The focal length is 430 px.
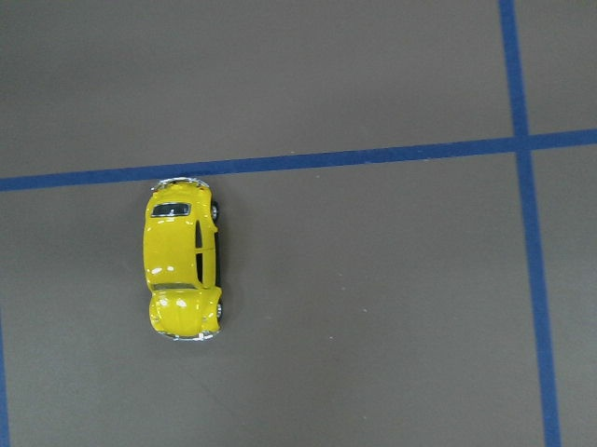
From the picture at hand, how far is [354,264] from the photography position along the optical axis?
31.0 centimetres

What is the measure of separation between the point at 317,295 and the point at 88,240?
181 mm

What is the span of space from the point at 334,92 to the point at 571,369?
253mm

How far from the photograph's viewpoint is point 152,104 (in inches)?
12.94

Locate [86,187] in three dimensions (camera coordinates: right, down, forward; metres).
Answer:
(-0.164, -0.027, 0.333)

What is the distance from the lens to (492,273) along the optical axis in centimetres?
30.0

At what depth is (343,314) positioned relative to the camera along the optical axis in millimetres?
310

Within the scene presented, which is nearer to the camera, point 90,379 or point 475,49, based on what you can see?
point 475,49

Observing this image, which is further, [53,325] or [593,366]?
[53,325]

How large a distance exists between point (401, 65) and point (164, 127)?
0.181 m

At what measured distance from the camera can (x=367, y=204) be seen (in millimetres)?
310

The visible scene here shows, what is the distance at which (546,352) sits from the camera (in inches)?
11.60

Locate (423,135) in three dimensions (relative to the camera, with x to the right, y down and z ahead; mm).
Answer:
(89, -62, 306)

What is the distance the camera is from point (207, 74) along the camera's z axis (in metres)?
0.325

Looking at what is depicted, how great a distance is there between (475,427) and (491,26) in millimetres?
282

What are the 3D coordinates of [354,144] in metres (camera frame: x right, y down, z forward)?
(0.041, -0.056, 0.311)

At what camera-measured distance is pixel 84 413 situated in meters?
0.329

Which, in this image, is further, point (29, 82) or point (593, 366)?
point (29, 82)

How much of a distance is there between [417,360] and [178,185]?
210 mm

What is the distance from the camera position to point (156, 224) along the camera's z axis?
0.288 metres

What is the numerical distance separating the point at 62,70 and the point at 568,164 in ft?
1.254
